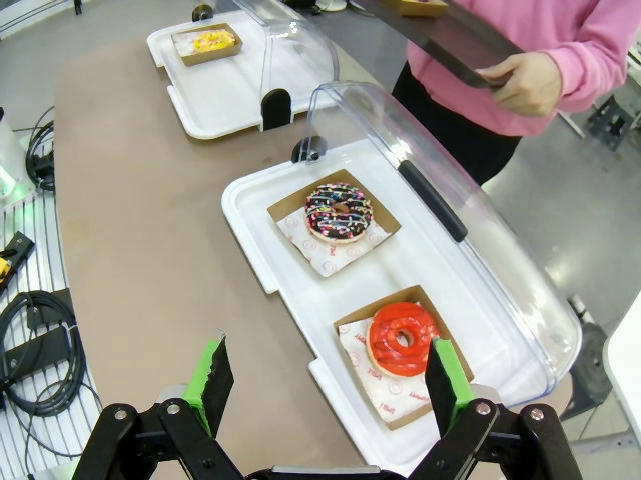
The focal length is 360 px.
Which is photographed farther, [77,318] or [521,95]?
[77,318]

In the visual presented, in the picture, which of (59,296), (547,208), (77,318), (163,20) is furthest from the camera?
(163,20)

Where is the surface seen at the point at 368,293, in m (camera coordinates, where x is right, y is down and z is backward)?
(0.062, 0.061, -0.475)

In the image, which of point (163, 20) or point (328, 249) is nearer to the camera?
point (328, 249)

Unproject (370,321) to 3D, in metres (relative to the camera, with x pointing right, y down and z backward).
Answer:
(0.059, 0.090, -0.430)

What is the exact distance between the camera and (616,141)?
255.0 centimetres

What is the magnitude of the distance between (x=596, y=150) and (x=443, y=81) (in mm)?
2795

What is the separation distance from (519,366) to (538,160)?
7.280ft

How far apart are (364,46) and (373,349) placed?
2562 millimetres

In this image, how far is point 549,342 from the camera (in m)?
0.287

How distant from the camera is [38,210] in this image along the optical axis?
631mm

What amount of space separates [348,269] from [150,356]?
282 mm

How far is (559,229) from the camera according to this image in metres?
1.839

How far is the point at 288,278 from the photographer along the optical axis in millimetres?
469

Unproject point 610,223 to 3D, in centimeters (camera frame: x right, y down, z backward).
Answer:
(201.6, -16.6, -195.5)

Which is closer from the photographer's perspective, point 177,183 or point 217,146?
point 177,183

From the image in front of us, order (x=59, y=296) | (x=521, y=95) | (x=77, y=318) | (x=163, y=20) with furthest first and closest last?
(x=163, y=20) → (x=59, y=296) → (x=77, y=318) → (x=521, y=95)

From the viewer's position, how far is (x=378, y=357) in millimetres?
406

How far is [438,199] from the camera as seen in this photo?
0.317 m

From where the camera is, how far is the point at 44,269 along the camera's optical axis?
57.2 centimetres

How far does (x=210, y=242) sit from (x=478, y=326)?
0.393 m

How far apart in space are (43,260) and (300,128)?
0.577m

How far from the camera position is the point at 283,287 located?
445 millimetres
